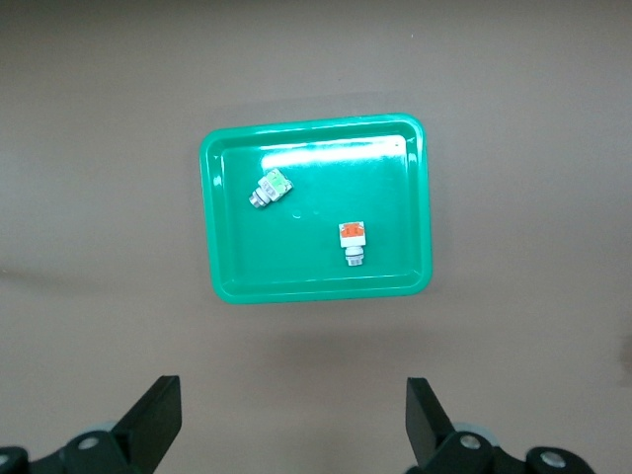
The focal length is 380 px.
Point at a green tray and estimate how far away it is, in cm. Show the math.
Position in the image: (354, 168)
Edges: (206, 219), (429, 202)
Size in pixels = sqrt((429 - 206)^2 + (219 - 202)^2) = 224 px
Physical size ≈ 32.9 cm
Depth = focal length * physical size / size in pixels = 380 * 32.9 / 224 = 55.8 cm
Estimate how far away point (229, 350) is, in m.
0.621
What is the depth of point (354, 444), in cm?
62.0
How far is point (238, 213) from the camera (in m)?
0.599
